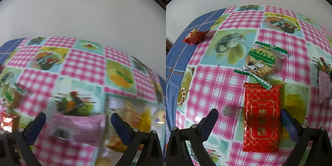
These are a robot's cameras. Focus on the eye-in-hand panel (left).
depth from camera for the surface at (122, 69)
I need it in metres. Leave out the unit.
0.251
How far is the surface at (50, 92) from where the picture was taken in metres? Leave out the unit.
0.174
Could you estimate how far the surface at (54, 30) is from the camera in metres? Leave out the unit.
0.292
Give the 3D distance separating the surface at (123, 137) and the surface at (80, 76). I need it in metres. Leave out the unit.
0.171
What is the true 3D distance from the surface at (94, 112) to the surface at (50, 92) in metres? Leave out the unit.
0.113
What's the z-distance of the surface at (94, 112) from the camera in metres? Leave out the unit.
0.165
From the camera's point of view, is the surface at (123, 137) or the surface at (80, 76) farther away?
surface at (80, 76)
